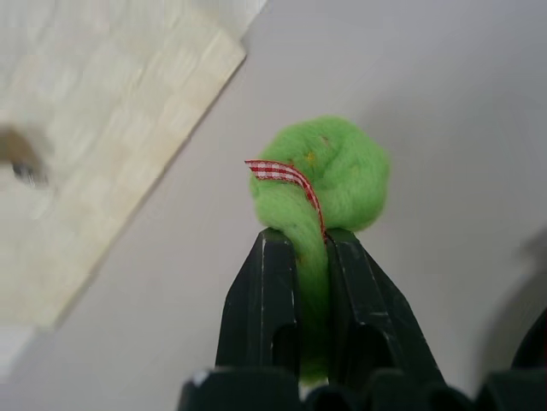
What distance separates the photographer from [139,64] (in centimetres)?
30.2

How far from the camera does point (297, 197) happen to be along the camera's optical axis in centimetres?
9.2

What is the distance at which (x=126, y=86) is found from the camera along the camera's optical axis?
305 mm

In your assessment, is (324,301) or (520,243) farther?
(520,243)

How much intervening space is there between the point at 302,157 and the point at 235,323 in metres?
0.06

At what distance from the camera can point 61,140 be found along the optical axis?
0.989 feet

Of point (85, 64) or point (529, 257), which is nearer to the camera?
point (529, 257)

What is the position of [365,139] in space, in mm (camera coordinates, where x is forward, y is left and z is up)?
(103, -28, 21)

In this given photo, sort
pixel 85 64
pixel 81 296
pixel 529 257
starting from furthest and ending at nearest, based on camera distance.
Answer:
pixel 81 296 → pixel 85 64 → pixel 529 257

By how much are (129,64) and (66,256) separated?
209 mm

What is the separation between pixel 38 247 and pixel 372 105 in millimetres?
340

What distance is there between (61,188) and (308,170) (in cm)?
30.5

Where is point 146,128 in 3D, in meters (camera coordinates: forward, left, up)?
(0.328, 0.124, 0.077)

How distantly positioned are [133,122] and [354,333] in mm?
316

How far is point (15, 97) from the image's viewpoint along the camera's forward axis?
0.895 feet

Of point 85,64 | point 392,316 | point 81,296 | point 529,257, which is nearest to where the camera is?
point 392,316

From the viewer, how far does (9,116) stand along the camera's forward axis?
0.28 meters

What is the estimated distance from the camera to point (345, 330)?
0.213 feet

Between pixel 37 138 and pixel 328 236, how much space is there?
1.013ft

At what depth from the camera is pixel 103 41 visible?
28.4cm

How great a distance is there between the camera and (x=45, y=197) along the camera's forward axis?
1.039ft

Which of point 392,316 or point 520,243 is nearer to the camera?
point 392,316

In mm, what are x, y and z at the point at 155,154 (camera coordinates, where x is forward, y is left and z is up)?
(344, 120, 53)
